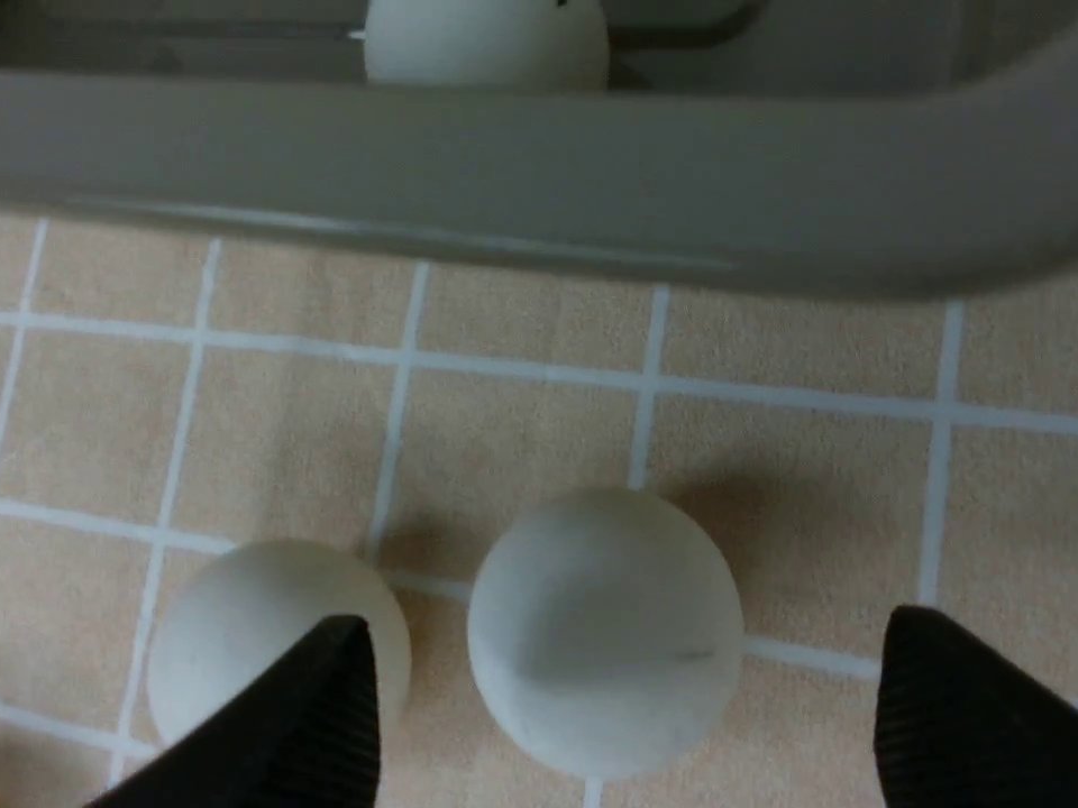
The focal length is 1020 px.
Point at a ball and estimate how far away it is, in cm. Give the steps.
Location: (604, 613)
Edges: (468, 635), (743, 635)
Size in pixels = 743 - 468 = 275 px
Actual size ≈ 3.8 cm
Distance = focal length * actual size / size in pixels = 1020 * 3.8 / 275 = 14.1 cm
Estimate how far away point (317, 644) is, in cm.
10.6
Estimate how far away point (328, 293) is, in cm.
19.9
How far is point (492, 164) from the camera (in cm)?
8.6
